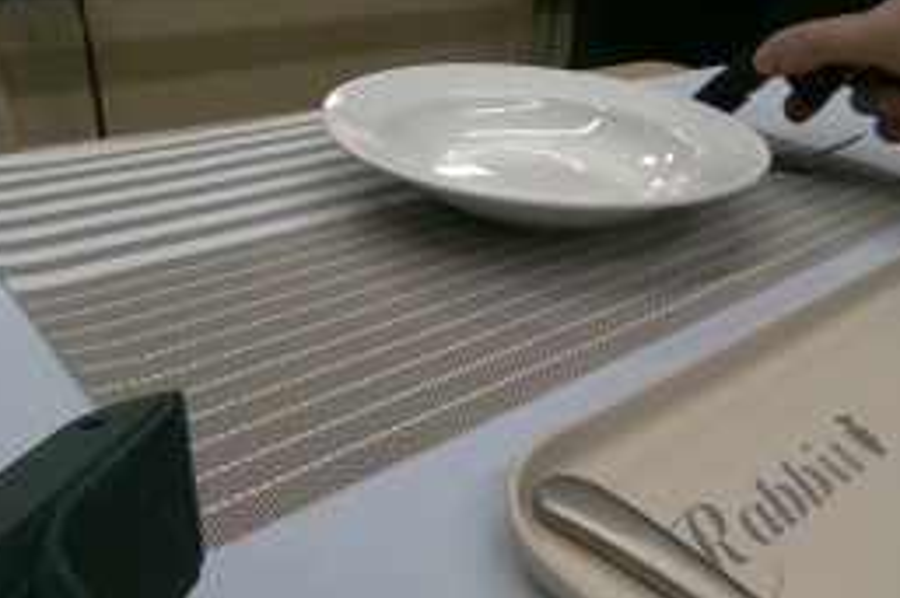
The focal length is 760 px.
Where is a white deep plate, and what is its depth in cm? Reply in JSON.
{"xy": [548, 148], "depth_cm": 42.1}
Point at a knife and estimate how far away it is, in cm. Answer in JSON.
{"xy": [579, 508], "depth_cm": 19.0}
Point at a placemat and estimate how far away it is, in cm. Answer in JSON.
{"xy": [229, 271], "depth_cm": 29.3}
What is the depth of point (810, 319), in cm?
28.3
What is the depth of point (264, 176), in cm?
37.5
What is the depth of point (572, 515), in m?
0.188
